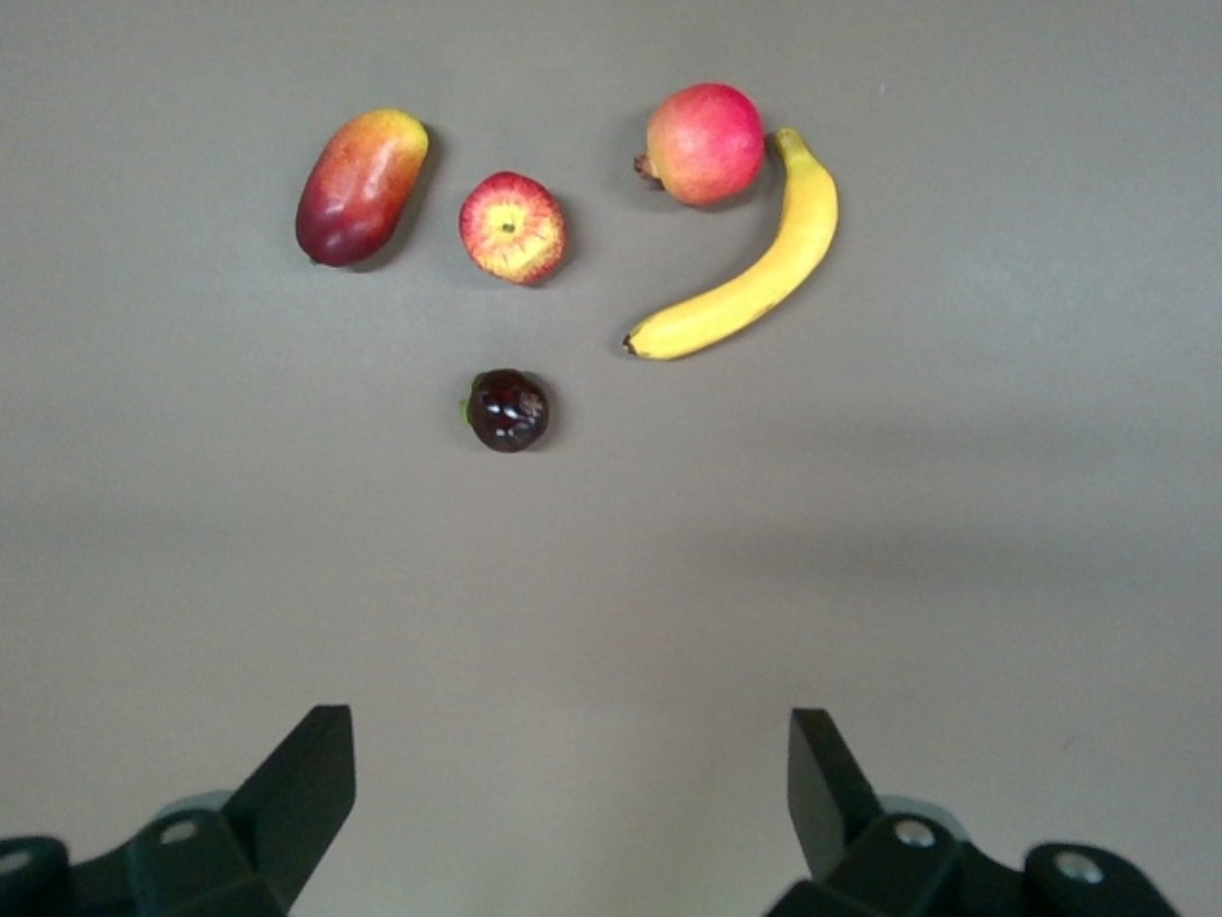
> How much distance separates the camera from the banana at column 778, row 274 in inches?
20.2
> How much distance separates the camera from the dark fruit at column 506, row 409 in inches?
20.6
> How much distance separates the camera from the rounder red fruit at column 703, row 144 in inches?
18.6
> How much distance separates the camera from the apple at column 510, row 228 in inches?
19.3
